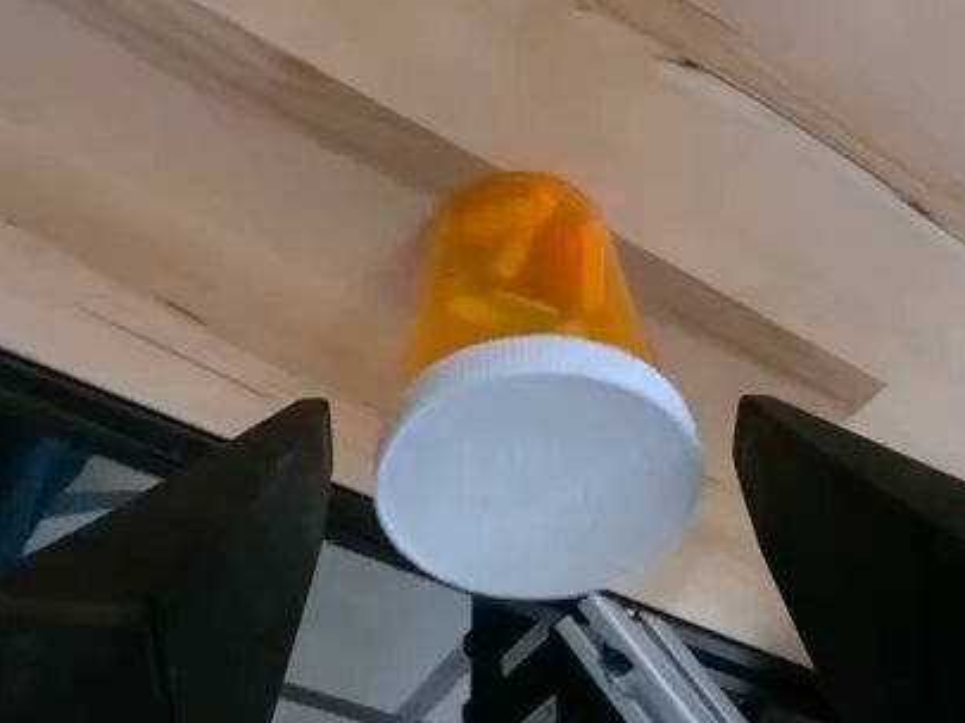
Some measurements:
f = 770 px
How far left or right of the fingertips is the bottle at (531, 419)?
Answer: The sideways correction needed to align the end effector with the bottle at (531, 419) is 0.2 centimeters left.
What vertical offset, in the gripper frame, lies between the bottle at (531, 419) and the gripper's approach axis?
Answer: The gripper's vertical error to the bottle at (531, 419), expressed in its own frame, is 0.4 centimeters up.
